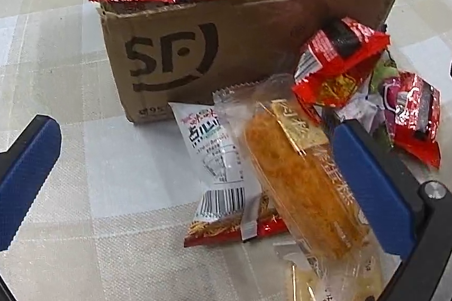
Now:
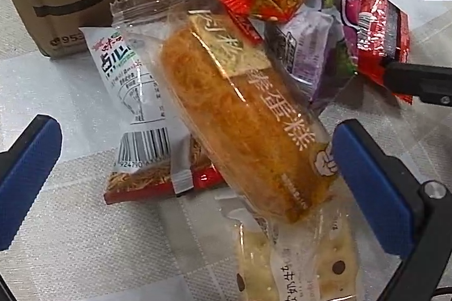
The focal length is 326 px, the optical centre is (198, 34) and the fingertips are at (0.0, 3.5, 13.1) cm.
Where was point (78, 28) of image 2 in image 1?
[167, 102]
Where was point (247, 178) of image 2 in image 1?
[307, 225]
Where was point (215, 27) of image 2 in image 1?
[290, 113]
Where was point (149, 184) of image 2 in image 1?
[222, 232]
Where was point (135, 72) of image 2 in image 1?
[220, 143]
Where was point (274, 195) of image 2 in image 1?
[326, 238]
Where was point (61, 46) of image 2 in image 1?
[147, 115]
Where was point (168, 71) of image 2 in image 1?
[252, 145]
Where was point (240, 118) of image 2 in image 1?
[306, 180]
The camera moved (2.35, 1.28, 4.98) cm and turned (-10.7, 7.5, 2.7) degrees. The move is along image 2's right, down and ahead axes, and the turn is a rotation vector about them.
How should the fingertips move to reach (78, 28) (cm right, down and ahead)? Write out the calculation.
In image 1: (167, 102)
Lens distortion: too large to triangulate
Depth by eye ≈ 21.2 cm
Right of the camera ≈ -8.2 cm
Down from the camera ≈ -0.4 cm
Offset = (right, down, depth) - fingertips = (-8.2, -0.4, 21.2) - (0.0, 3.5, 13.1) = (-8.2, -3.9, 8.1) cm
Would the fingertips close on that exact spot? no
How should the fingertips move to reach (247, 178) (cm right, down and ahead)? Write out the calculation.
In image 1: (307, 225)
Lens distortion: too large to triangulate
Depth by eye ≈ 12.0 cm
Right of the camera ≈ 2.0 cm
Down from the camera ≈ 5.7 cm
Offset = (right, down, depth) - fingertips = (2.0, 5.7, 12.0) - (0.0, 3.5, 13.1) = (2.0, 2.2, -1.1) cm
Would the fingertips close on that exact spot? no
